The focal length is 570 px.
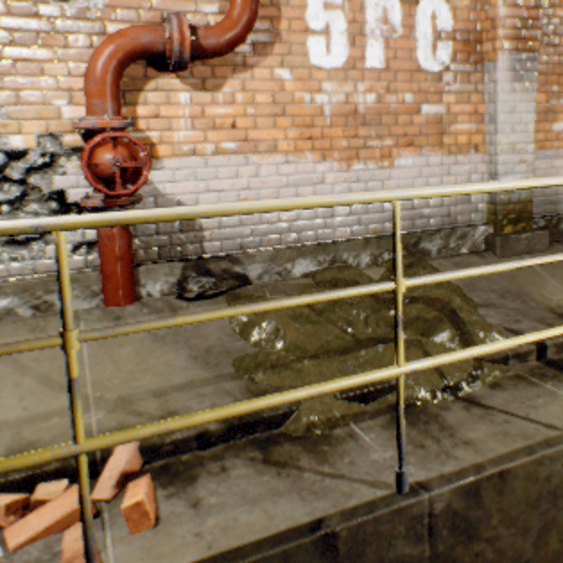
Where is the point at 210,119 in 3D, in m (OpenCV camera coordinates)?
(-0.50, -1.21, 4.17)

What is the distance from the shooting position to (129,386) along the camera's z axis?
3.50 meters

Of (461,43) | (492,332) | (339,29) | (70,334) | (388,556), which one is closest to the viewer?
(70,334)

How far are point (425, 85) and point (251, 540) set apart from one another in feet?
12.5

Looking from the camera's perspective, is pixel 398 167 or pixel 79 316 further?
pixel 398 167

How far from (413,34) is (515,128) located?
4.20 feet

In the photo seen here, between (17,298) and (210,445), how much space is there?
1722 millimetres

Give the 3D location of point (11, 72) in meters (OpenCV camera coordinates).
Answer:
(-1.69, -1.34, 3.69)

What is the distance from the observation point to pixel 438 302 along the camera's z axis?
393cm

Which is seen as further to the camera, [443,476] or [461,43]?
[461,43]

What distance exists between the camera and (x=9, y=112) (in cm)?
374

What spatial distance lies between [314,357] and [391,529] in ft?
4.15

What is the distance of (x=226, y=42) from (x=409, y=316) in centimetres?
230

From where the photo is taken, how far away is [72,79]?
3.81m

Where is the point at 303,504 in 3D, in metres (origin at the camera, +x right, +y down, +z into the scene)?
(0.11, 0.93, 2.58)

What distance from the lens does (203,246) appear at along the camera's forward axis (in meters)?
4.36

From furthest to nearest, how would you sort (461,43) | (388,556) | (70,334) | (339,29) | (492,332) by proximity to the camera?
1. (461,43)
2. (339,29)
3. (492,332)
4. (388,556)
5. (70,334)

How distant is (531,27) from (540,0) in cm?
25

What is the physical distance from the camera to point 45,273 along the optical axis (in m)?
4.03

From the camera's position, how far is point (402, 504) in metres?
2.52

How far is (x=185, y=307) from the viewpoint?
162 inches

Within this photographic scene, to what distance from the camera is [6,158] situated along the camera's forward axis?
3.79 meters

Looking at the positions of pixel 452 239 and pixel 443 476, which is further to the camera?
pixel 452 239
